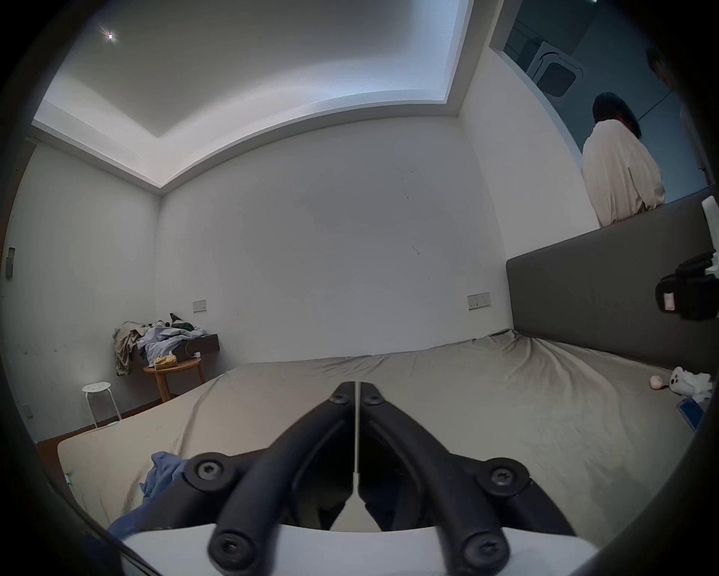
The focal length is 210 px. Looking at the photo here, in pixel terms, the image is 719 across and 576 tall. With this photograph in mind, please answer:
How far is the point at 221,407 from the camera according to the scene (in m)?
0.688

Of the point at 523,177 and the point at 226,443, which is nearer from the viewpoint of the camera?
the point at 226,443

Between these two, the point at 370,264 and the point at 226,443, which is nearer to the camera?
the point at 226,443

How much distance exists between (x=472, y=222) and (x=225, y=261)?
1.909m

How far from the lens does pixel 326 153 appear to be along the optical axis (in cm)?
146.6

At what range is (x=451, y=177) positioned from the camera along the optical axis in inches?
53.61

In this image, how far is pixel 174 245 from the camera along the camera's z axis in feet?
5.163

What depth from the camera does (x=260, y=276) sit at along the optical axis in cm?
146.2

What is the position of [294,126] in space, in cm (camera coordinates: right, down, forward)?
(-54.7, -136.7, 140.3)

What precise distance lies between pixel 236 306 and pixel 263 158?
1287mm

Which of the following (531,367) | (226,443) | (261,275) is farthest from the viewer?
(261,275)

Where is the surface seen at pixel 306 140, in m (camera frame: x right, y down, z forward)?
(-0.457, -1.263, 1.493)

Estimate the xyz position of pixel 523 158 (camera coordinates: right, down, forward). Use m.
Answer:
(0.954, -0.764, 0.842)

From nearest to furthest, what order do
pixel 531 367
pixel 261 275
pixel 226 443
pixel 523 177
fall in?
1. pixel 226 443
2. pixel 531 367
3. pixel 523 177
4. pixel 261 275

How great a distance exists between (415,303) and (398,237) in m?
0.447

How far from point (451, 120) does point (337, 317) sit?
75.57 inches

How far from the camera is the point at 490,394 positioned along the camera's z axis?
572 mm

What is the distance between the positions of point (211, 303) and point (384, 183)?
1.669 m

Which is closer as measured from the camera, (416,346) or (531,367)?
(531,367)

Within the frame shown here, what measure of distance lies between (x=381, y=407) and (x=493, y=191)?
172.6cm

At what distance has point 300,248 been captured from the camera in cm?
144.1

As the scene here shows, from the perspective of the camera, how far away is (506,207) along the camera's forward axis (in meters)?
1.171

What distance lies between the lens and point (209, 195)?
1559 millimetres
